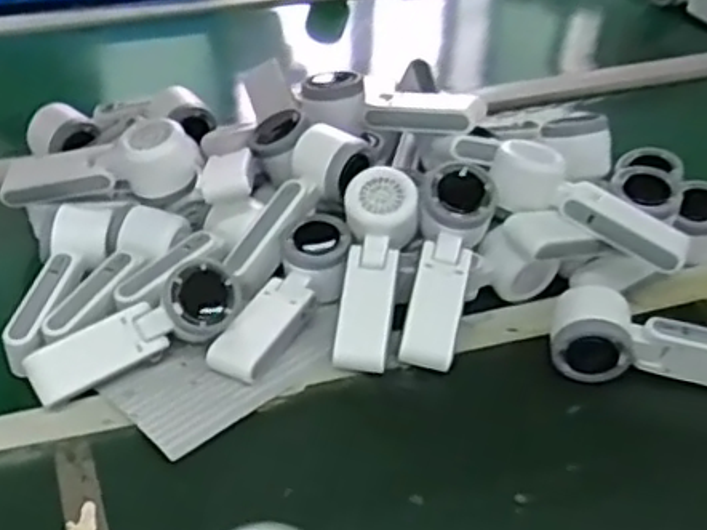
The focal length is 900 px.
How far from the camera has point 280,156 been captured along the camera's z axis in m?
0.783

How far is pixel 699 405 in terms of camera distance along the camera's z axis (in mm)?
687

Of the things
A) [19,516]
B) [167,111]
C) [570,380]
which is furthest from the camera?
[167,111]

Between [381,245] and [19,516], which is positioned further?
[381,245]

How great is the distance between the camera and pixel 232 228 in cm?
75.6

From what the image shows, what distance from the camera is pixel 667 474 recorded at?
2.035 feet

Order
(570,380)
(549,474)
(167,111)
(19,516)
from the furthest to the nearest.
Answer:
1. (167,111)
2. (570,380)
3. (549,474)
4. (19,516)

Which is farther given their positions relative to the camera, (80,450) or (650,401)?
(650,401)

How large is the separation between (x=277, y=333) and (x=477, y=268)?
0.593 ft

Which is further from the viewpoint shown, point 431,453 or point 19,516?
point 431,453

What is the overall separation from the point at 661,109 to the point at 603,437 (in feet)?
2.705

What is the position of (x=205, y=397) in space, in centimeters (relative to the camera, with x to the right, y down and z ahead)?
(-10.7, 9.6, 64.5)

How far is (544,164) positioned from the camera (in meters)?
0.747

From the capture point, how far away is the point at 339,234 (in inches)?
28.74

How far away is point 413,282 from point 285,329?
10.6 centimetres

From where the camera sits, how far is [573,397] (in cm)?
67.9

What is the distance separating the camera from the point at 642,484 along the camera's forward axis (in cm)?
61.5

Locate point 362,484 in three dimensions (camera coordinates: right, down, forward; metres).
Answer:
(0.006, 0.149, 0.609)

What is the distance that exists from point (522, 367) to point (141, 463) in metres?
0.297

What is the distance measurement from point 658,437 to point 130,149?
45.9 cm

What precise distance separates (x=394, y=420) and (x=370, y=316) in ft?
0.278

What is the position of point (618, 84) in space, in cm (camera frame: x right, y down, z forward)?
(30.8, -21.0, 109.8)

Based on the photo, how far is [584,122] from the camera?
2.757 ft
